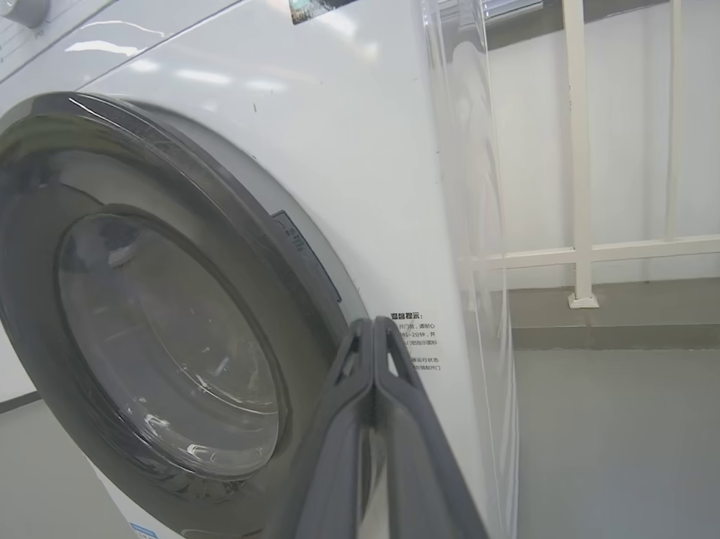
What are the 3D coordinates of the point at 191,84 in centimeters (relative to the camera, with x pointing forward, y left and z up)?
(23.9, 11.0, 12.1)

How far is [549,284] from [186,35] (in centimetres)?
105.3

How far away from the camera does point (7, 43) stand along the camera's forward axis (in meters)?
0.289

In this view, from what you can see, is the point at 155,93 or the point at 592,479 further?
the point at 592,479

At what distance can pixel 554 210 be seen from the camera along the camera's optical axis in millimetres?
909

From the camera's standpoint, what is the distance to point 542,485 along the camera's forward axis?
0.605 metres

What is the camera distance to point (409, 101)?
194 millimetres

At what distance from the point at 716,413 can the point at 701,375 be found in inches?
4.52

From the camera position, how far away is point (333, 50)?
197 millimetres

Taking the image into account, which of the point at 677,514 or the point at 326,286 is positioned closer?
the point at 326,286

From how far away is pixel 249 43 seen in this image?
8.40 inches

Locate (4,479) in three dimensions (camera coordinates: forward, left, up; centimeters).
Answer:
(94.7, 95.5, -56.5)

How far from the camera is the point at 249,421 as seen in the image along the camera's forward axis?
40.2cm

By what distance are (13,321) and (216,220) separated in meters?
0.360

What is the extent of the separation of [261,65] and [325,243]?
112mm

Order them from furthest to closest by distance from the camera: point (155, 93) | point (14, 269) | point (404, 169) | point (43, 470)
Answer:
1. point (43, 470)
2. point (14, 269)
3. point (155, 93)
4. point (404, 169)

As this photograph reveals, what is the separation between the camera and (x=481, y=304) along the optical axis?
0.931 ft

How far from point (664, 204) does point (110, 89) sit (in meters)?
1.059

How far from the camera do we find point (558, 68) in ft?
2.630

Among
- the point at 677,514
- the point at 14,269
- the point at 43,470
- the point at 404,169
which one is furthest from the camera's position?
the point at 43,470

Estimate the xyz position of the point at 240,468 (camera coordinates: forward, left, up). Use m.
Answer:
(0.378, 0.122, -0.204)

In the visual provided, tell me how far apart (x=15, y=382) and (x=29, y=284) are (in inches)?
55.12

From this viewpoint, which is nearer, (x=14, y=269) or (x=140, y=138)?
(x=140, y=138)
